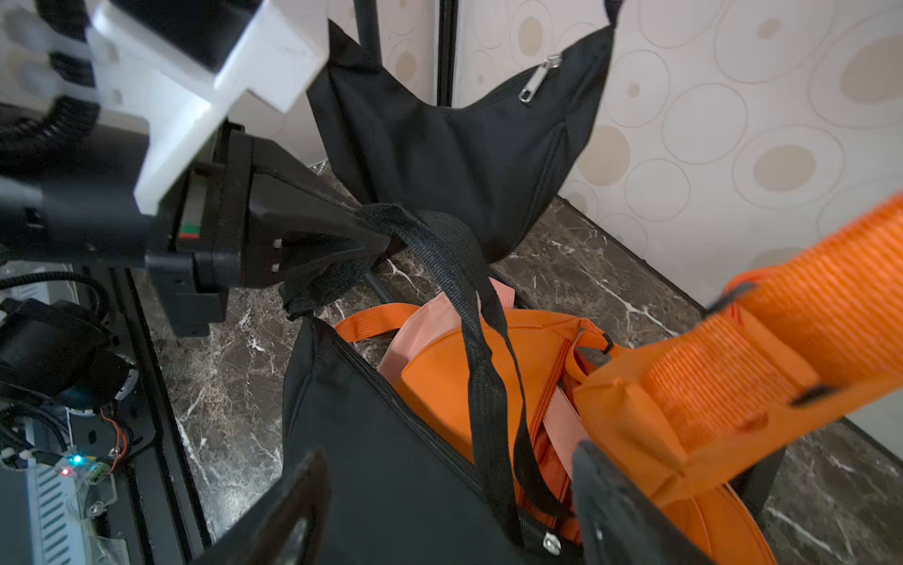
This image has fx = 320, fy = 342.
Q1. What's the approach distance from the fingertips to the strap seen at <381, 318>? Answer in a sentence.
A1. I'd say 0.321 m.

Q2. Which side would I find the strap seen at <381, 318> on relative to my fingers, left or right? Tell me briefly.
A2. left

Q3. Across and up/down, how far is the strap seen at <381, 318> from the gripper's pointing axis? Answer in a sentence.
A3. The gripper should go 0.103 m left and 0.162 m down.

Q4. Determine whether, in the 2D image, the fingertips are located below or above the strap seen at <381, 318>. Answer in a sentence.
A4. In the 2D image, the fingertips are below the strap seen at <381, 318>.

